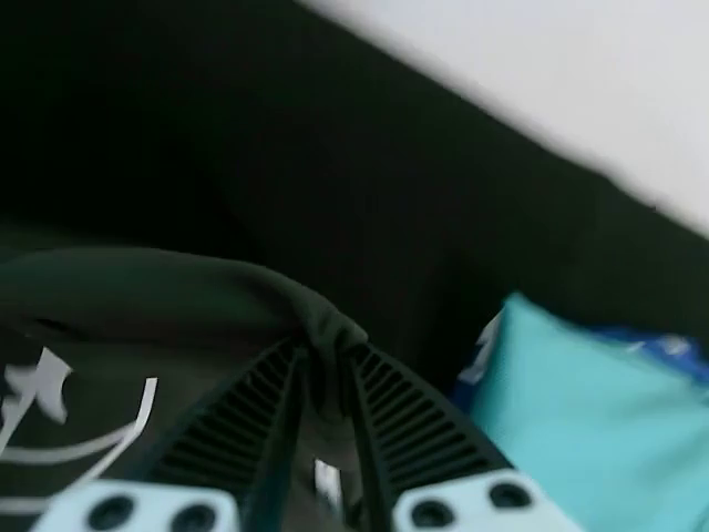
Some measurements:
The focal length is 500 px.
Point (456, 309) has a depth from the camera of 293 mm.
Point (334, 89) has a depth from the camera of 305 mm.
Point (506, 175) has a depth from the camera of 322 mm.
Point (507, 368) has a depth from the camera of 233 mm.
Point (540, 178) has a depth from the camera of 328 mm.
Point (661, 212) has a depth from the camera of 346 mm.
